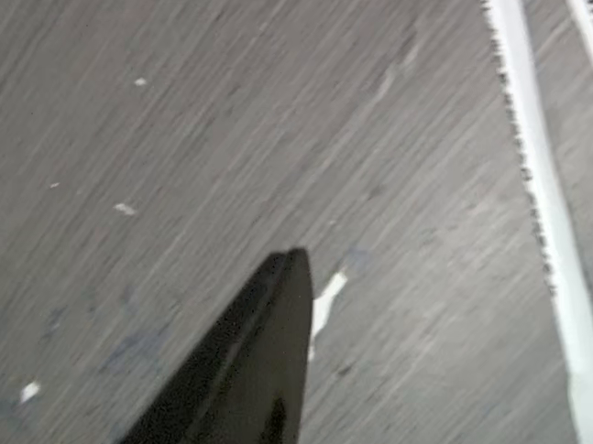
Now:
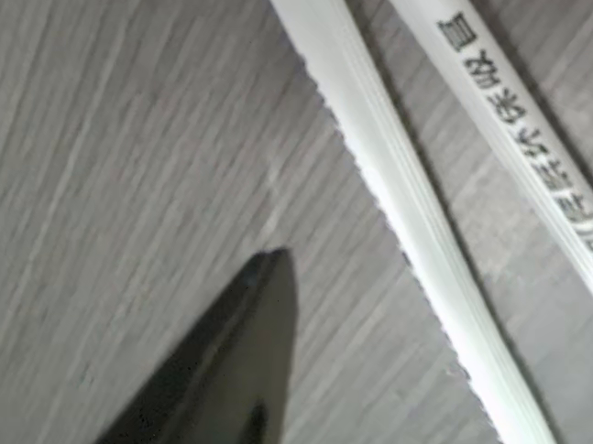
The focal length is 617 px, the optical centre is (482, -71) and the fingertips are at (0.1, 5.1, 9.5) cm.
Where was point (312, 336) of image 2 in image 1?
[417, 150]
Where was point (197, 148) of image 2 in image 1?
out of view
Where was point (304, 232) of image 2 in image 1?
[433, 63]
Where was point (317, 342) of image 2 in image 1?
[421, 154]
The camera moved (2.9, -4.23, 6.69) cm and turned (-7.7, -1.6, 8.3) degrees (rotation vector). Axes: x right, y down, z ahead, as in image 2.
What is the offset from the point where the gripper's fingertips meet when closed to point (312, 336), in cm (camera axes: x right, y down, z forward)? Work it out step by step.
Match in image 1: (417, 150)
Lens distortion: small
Without the rotation = (417, 150) rotated by (7.7, 1.6, -8.3) degrees = (462, 66)
Disparity in y = 66 - 336 = -270 px
Pixels from centre = 66 - (-71) = 137 px
Depth = (focal length * move down - pixels from centre * move ahead) / disparity = (617 * (-4.23) - 137 * 6.69) / (-270) = (-2609.91 - 916.53) / (-270) = -3526.44 / (-270) = 13.1 cm
Right of the camera: about -3.6 cm
Down from the camera: about 8.1 cm
Offset = (right, down, depth) - fingertips = (-3.6, 8.1, 13.1) - (0.1, 5.1, 9.5) = (-3.7, 3.0, 3.6) cm
Would the fingertips close on that exact spot? no
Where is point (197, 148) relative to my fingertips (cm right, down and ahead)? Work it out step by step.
Match in image 1: out of view, so can't triangulate
Depth by eye: about 11.8 cm
Right of the camera: about -5.4 cm
Down from the camera: about 3.9 cm
Offset = (right, down, depth) - fingertips = (-5.4, 3.9, 11.8) - (0.1, 5.1, 9.5) = (-5.5, -1.2, 2.3) cm
Would the fingertips close on that exact spot? no
